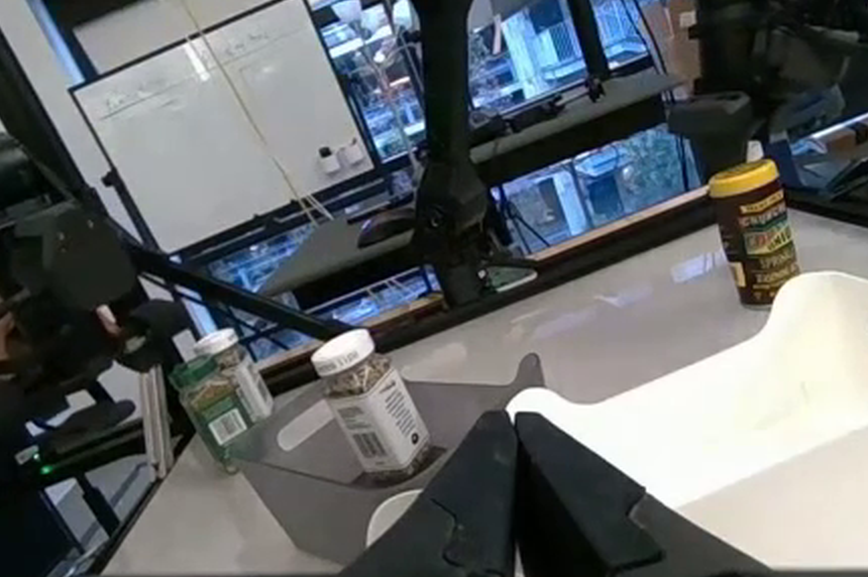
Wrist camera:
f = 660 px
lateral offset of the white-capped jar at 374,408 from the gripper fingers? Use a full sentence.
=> Lining my fingers up with the white-capped jar at 374,408 takes a sideways move of 2.2in left.
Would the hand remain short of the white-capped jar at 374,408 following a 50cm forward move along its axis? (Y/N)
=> N
